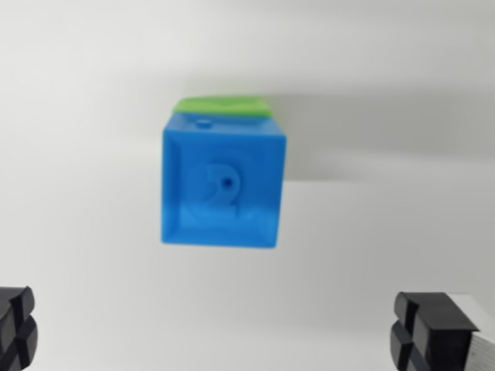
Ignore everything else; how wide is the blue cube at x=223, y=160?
5.3 cm
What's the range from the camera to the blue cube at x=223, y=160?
19.9 cm
